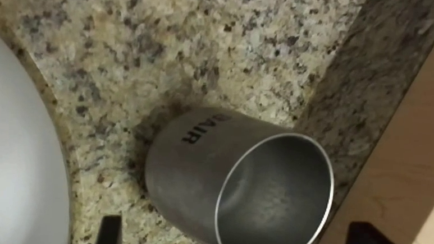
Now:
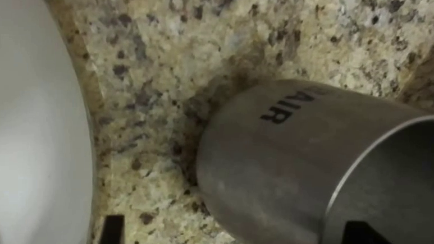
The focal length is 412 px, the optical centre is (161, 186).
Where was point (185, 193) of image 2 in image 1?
[141, 197]
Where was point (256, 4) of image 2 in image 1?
[181, 51]
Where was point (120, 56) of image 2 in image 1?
[80, 99]
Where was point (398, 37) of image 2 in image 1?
[298, 63]
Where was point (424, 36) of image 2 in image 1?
[319, 60]
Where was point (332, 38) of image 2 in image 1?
[244, 70]
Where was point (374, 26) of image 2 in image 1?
[277, 57]
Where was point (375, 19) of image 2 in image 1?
[277, 52]
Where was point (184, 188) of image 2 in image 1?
[140, 193]
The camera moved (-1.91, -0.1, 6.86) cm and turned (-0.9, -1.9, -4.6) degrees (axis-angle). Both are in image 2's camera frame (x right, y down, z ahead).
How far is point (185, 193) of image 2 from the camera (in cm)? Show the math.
In image 1: (141, 197)
Lens distortion: small
Without the rotation = (141, 197) rotated by (0.9, 1.9, 4.6) degrees = (154, 189)
Shift in x = 154 - 185 = -31 px
Pixels from centre = 154 - 161 = -7 px
Depth = (focal length * move right - pixels from centre * move ahead) / shift = (412 * (-1.91) - (-7) * 6.86) / (-31) = (-786.92 - (-48.02)) / (-31) = -738.9 / (-31) = 23.8 cm
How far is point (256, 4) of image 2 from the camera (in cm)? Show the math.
In image 1: (181, 51)
Lens distortion: small
Without the rotation = (181, 51) rotated by (0.9, 1.9, 4.6) degrees = (206, 46)
Shift in x = 206 - 256 = -50 px
Pixels from centre = 206 - 161 = 45 px
Depth = (focal length * move right - pixels from centre * move ahead) / shift = (412 * (-1.91) - 45 * 6.86) / (-50) = (-786.92 - 308.7) / (-50) = -1095.62 / (-50) = 21.9 cm
